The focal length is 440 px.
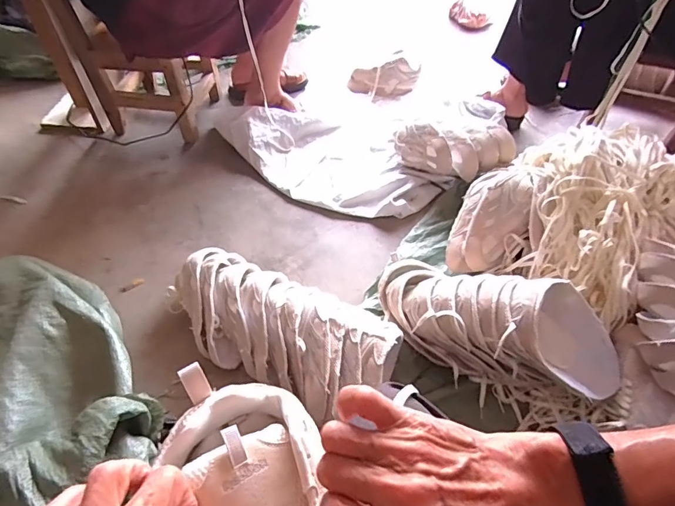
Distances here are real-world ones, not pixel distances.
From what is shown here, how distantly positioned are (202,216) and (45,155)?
0.56 metres

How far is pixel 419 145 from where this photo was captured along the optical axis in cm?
118.5

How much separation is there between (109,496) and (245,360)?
60.4 cm

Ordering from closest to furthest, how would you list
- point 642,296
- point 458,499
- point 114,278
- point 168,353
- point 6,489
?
point 458,499 → point 6,489 → point 642,296 → point 168,353 → point 114,278

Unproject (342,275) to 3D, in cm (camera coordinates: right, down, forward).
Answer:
(1.2, 5.3, 104.6)

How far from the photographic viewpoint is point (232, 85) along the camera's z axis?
1.53 m

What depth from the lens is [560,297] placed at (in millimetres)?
789

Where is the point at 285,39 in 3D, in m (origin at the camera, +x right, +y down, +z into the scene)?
(-0.138, -0.569, 1.178)

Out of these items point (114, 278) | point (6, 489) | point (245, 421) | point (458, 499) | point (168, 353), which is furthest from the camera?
point (114, 278)

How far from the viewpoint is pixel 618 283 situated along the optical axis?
0.79 m

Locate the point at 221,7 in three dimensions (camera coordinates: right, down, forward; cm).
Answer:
(-27.8, -59.1, 106.6)

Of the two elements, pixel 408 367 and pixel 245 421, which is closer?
pixel 245 421

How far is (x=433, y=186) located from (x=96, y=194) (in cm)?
93.7

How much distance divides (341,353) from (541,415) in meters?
0.39

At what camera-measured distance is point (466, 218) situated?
3.198 ft

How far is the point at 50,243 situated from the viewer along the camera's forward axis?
109.7 centimetres

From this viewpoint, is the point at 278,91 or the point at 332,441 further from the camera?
the point at 278,91

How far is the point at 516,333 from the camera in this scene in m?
0.73

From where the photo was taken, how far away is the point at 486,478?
0.25 metres

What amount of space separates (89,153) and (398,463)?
4.574 ft

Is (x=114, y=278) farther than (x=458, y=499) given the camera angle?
Yes

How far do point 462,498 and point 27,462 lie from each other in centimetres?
60.3

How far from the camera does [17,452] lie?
1.952 ft
